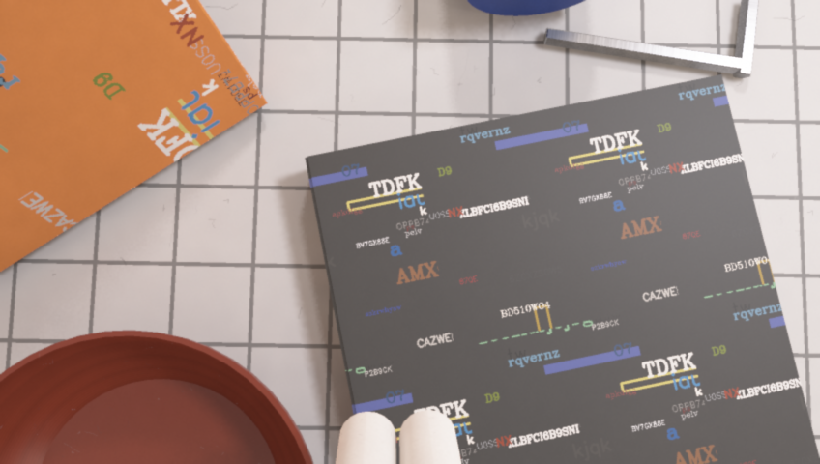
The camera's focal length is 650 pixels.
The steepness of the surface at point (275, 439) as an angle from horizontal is 49 deg.
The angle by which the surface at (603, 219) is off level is 0 deg.
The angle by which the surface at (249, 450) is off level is 0 deg.
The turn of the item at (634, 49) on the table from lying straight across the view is 9 deg.
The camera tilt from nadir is 6 deg.
